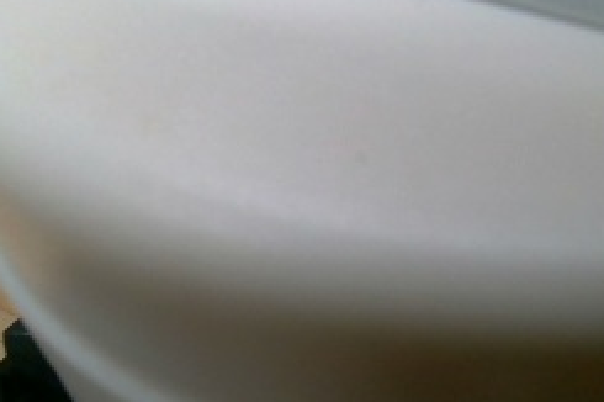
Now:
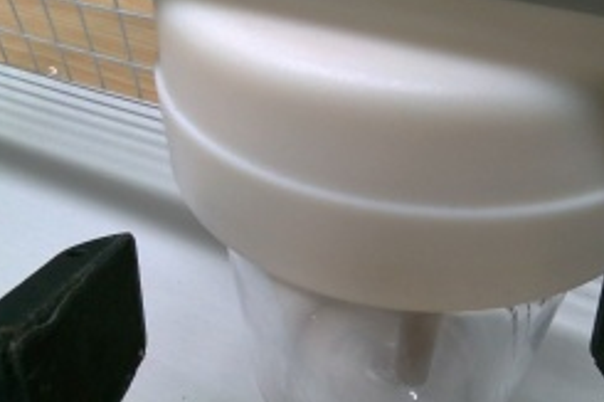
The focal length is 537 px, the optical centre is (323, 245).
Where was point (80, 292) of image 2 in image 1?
on the gripper
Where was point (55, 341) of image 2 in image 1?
on the gripper
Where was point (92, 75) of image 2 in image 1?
out of view
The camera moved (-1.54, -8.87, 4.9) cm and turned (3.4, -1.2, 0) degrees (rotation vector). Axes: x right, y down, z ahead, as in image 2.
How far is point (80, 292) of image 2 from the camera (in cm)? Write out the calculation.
In image 1: it moves with the camera, so can't triangulate
Depth by eye ≈ 7.6 cm
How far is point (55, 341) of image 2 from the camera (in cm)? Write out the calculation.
In image 1: it moves with the camera, so can't triangulate
Depth by eye ≈ 7.0 cm
